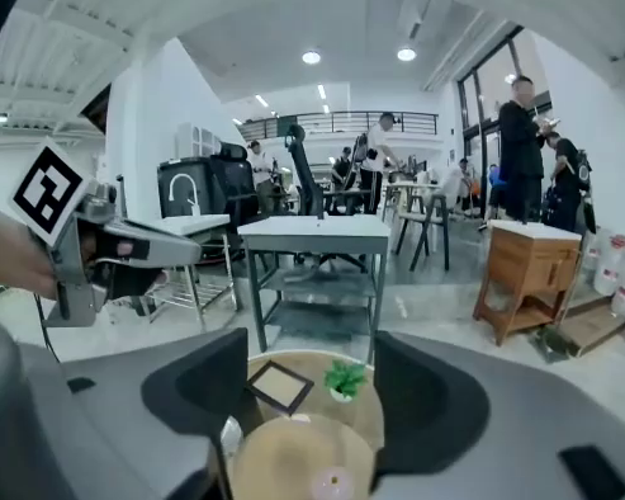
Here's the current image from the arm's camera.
I want to know how far the spot at pixel (335,145) is from the camera.
Approximately 6.02 metres.
If I drew a straight line from the spot at pixel (358,321) to the spot at pixel (140,288), how long would it be?
Approximately 1.12 metres.
If I drew a straight line from the spot at pixel (335,145) to the spot at pixel (421,92), how long would it be?
Approximately 3.62 metres.
closer one? the spot at pixel (214,178) / the spot at pixel (140,288)
The spot at pixel (140,288).
So how far away from us is the spot at pixel (386,240) in this picture?
Approximately 0.76 metres.
Say the depth of the spot at pixel (358,321).
Approximately 1.10 metres.
what's the gap in depth from the spot at pixel (398,325) to the spot at pixel (421,92)
Approximately 3.46 metres.
